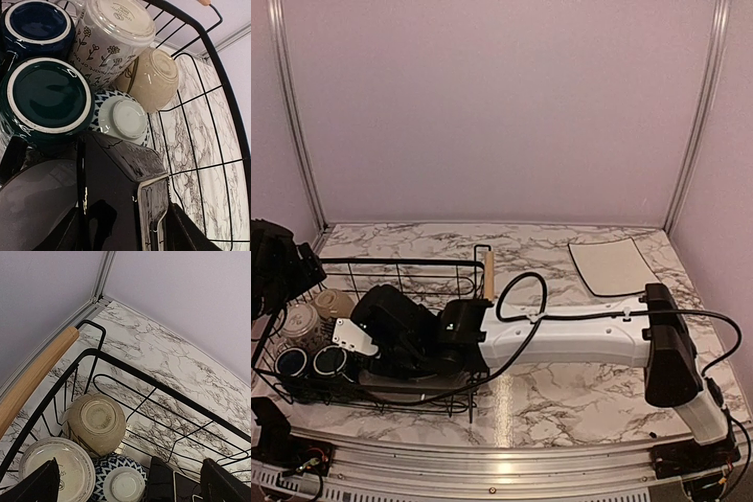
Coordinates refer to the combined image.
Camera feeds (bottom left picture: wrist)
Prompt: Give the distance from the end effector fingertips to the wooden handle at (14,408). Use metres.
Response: 0.104 metres

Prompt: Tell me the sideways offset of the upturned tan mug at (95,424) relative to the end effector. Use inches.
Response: left: 2.0 inches

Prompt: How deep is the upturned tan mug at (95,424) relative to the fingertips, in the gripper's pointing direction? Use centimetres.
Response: 14.5 centimetres

